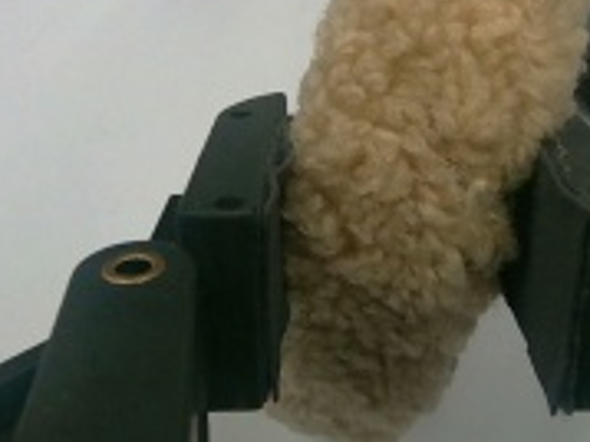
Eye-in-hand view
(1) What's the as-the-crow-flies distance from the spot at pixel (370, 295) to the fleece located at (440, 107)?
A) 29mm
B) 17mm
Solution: A
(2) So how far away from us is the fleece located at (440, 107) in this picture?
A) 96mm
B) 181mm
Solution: A
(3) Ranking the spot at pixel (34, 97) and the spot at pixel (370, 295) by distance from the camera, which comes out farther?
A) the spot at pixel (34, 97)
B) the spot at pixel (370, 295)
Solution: A
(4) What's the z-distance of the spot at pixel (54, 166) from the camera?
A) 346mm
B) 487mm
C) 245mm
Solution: C
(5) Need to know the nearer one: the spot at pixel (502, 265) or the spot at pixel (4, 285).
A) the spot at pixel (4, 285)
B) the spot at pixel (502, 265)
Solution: B
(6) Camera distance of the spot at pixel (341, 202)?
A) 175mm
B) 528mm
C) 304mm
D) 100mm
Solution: D
